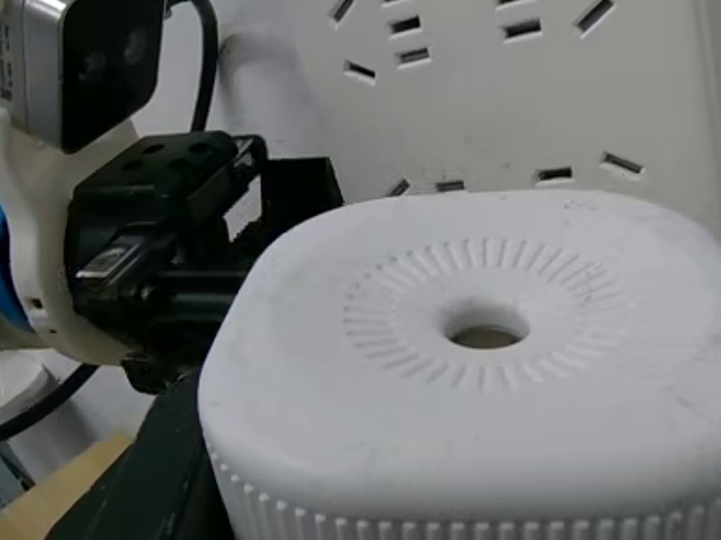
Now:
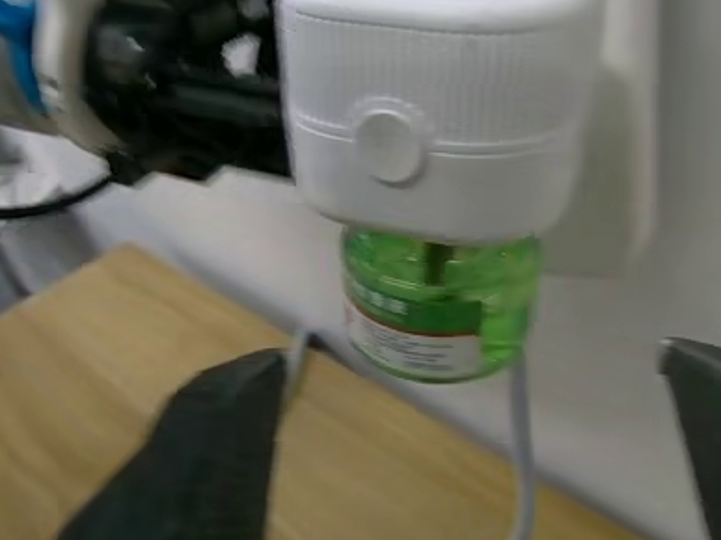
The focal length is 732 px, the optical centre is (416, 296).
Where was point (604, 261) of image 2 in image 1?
hidden
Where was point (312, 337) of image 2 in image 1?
hidden
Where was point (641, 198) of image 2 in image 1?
out of view
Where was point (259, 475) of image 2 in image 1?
on the gripper
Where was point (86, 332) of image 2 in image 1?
hidden
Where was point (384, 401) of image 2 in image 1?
out of view
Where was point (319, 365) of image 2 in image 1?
out of view
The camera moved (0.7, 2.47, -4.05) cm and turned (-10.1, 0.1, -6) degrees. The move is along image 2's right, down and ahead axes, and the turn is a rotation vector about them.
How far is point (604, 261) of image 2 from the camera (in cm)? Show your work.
Match in image 1: hidden, so can't triangulate
Depth ~ 23.4 cm
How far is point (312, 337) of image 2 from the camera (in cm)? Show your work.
Match in image 1: hidden, so can't triangulate
Depth ~ 49.4 cm
